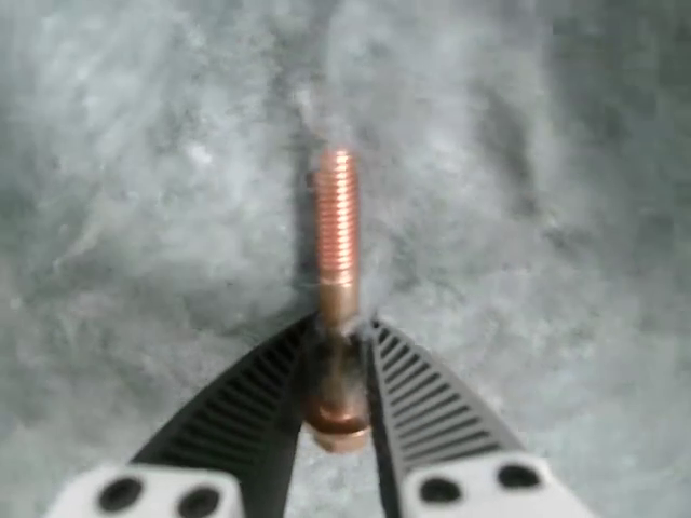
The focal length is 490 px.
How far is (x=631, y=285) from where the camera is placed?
112mm

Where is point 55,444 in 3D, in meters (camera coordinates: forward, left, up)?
(0.148, 0.088, -0.056)

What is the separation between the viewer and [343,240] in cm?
10.8

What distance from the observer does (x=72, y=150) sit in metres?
0.11

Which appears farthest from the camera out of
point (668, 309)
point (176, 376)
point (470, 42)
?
point (176, 376)

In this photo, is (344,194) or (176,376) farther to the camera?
(176,376)

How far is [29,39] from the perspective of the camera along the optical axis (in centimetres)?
9.8

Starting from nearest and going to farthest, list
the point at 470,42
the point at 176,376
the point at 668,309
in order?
the point at 470,42 < the point at 668,309 < the point at 176,376

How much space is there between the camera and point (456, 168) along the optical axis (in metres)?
0.10

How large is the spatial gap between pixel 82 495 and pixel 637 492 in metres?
0.15

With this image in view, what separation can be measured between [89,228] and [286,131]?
5.4 centimetres

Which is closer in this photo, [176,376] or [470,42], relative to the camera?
[470,42]

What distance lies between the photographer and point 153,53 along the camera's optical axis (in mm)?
98

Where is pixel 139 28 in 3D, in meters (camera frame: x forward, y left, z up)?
(0.096, 0.041, 0.046)

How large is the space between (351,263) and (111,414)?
0.09m

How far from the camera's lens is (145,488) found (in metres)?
0.07

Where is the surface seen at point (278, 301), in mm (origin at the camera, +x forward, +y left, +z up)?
(122, 17, -10)

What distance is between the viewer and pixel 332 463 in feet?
0.48

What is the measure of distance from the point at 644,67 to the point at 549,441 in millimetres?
98

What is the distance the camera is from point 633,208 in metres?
0.10

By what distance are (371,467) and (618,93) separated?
4.59 inches

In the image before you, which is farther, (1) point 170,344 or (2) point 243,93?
(1) point 170,344

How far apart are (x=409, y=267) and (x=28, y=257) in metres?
0.09
